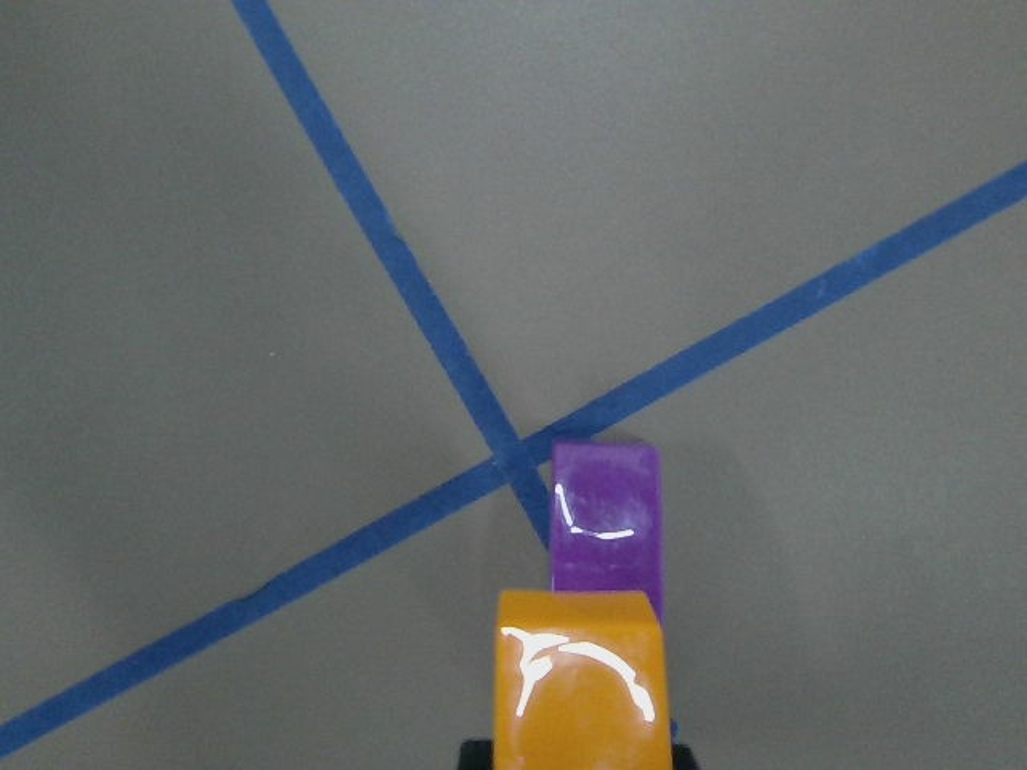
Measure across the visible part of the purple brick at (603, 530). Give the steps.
Physical size ≈ 3.1 cm
Edge pixels: (551, 530), (661, 530)
Apparent size = 661 - 551 = 110 px
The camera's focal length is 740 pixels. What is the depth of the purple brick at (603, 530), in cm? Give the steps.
Depth = focal length · physical size / apparent size = 740 · 3.1 / 110 = 20.9 cm
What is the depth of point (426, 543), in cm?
23.9
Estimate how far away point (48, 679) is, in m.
0.25
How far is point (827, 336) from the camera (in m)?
0.23
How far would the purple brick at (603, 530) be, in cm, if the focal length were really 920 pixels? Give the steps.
Depth = focal length · physical size / apparent size = 920 · 3.1 / 110 = 25.9 cm
